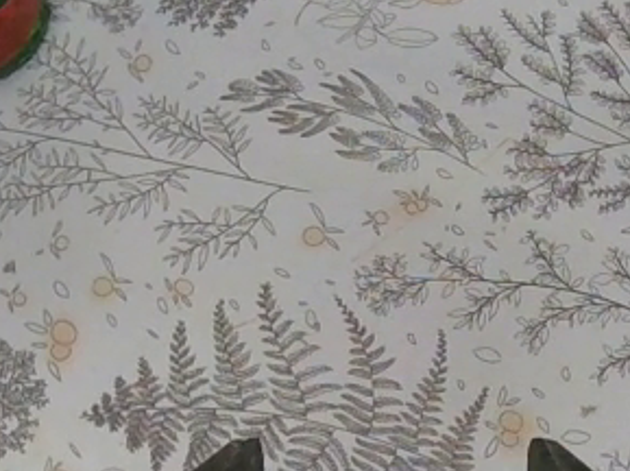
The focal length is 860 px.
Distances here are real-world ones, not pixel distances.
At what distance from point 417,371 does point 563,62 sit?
13.8 centimetres

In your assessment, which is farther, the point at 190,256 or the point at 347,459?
the point at 190,256

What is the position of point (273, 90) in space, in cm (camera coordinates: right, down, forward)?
(-1.6, -5.9, 36.7)

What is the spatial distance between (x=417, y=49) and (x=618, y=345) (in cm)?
14.5

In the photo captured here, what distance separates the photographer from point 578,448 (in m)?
0.304

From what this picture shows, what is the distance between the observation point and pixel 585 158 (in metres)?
0.334

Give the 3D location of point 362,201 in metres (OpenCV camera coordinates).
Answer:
(0.020, -0.013, 0.346)

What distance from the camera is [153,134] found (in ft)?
1.218

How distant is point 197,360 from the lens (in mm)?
341

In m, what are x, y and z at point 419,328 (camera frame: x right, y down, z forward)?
(0.040, 0.036, 0.328)

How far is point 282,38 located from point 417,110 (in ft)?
0.216

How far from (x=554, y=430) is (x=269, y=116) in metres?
0.171

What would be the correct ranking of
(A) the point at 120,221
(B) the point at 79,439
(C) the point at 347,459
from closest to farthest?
(C) the point at 347,459 < (B) the point at 79,439 < (A) the point at 120,221

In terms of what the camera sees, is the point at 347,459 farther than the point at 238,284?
No

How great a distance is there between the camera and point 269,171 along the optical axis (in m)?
0.357

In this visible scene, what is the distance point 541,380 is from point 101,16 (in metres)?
0.242

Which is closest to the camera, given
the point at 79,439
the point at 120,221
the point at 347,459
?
the point at 347,459

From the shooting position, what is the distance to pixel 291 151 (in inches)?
14.09

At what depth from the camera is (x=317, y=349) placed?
33.3cm

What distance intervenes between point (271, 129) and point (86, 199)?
82mm

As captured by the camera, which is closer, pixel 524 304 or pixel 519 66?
pixel 524 304

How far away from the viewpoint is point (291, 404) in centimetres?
32.9

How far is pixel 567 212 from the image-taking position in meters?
0.329
